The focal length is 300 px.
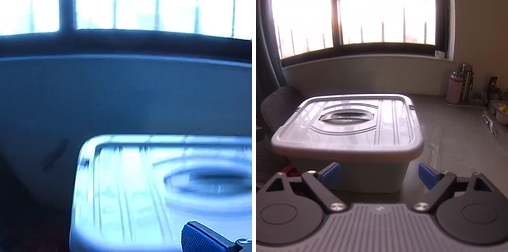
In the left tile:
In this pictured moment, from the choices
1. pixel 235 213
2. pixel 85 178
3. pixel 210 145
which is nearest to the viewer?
pixel 235 213

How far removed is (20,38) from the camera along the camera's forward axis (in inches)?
35.52

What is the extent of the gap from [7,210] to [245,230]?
2.444 feet

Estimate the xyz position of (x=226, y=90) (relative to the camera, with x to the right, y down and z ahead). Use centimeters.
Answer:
(31.3, -11.4, 88.9)

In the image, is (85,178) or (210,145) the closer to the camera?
(85,178)

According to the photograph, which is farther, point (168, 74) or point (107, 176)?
point (168, 74)

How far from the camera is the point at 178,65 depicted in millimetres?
859

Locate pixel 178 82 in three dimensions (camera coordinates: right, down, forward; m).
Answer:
(0.156, -0.130, 0.876)

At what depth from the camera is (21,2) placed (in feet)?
2.942

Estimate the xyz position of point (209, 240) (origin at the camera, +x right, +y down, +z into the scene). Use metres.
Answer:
(0.036, 0.046, 0.115)

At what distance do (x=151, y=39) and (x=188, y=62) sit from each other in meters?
0.174

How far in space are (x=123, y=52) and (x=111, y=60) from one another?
0.447ft

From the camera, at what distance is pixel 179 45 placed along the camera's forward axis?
3.202 feet

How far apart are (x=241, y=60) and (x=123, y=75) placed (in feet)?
1.473

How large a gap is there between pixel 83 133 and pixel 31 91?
205 mm

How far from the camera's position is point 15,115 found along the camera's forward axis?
0.878m

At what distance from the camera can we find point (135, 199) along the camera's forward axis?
0.972ft

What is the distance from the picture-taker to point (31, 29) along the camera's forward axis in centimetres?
93.1

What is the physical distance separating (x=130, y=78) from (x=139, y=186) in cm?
57.9

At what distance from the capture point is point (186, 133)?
93.1 cm

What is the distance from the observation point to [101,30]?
935 mm

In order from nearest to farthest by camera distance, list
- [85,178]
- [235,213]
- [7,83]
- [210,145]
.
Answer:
[235,213] → [85,178] → [210,145] → [7,83]

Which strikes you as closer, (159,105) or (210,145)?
(210,145)
